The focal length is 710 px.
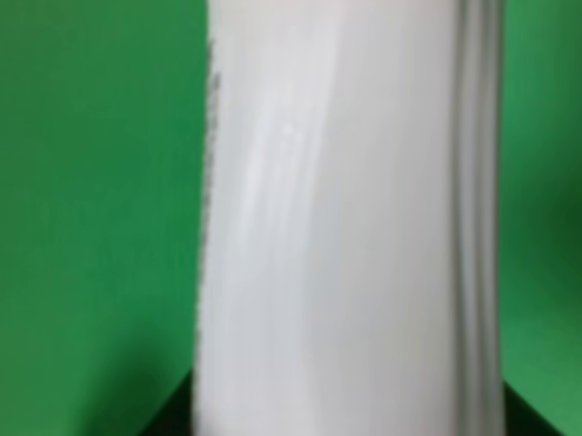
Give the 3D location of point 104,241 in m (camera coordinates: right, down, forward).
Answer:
(-0.084, 0.011, 0.321)

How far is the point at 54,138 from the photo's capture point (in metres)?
0.359

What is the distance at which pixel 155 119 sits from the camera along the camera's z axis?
0.323 meters

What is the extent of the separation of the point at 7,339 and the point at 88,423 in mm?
72

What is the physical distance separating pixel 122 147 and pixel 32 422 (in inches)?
5.03

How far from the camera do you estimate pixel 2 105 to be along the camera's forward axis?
39.1cm

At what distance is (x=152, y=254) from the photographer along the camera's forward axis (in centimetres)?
30.5

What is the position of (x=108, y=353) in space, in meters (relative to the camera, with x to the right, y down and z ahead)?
(-0.077, 0.057, 0.302)

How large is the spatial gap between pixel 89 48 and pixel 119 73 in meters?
0.030

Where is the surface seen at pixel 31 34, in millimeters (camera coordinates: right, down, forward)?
(-140, -99, 393)

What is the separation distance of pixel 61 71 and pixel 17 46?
0.153 ft

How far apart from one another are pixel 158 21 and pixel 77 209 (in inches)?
3.77

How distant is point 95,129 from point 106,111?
0.034ft

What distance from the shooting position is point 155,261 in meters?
0.302

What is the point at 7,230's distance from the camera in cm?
36.1

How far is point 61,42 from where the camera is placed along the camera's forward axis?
1.231 feet

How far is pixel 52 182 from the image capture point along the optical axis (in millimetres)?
351

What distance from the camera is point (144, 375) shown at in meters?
0.289
